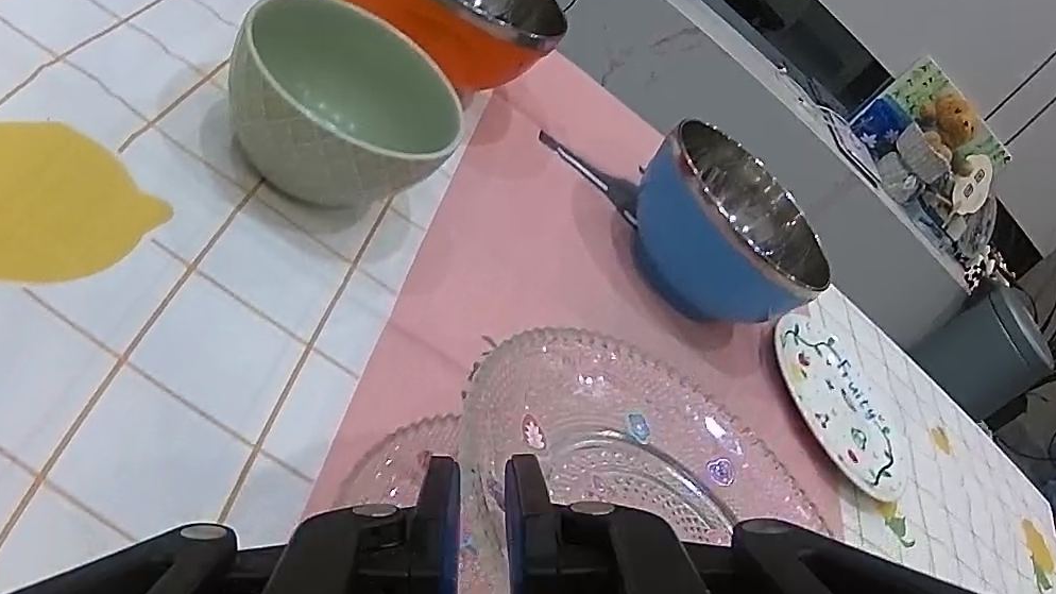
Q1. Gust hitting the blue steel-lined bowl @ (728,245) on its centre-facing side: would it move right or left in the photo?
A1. right

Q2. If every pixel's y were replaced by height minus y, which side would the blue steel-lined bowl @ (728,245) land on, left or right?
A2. right

